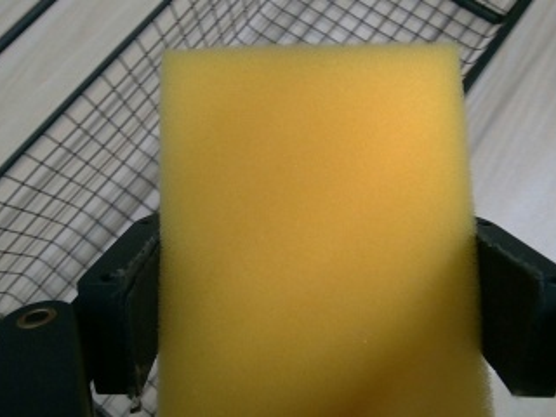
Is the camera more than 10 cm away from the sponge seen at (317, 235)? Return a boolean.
false
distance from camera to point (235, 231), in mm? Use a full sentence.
Point (235, 231) has a depth from the camera of 77 mm.
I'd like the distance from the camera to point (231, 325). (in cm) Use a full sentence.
In camera coordinates, point (231, 325) has a depth of 7.5 cm.
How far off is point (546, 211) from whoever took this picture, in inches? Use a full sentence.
The estimated depth of point (546, 211) from the camera is 9.3 in.
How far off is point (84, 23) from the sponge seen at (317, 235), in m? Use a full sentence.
Taking depth into account, the sponge seen at (317, 235) and point (84, 23) are 0.285 m apart.
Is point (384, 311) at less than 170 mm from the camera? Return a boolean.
true
